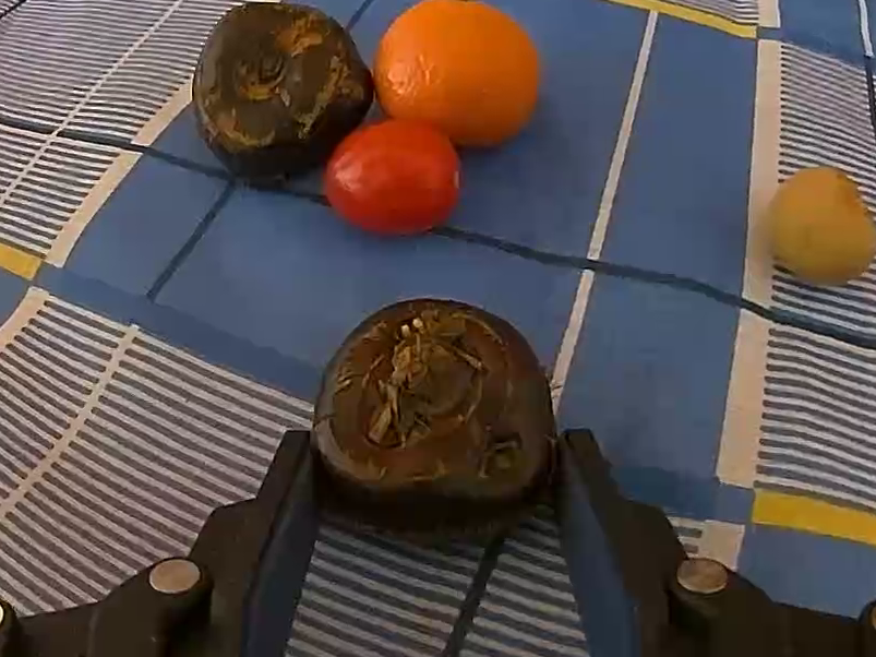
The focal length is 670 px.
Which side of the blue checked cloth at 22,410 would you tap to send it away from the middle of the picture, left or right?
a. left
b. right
b
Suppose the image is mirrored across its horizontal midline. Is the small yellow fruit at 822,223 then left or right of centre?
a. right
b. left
a
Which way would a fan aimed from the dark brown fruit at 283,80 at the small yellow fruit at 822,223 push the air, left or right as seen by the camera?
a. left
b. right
b
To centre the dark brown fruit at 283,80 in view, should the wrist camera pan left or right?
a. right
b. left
b
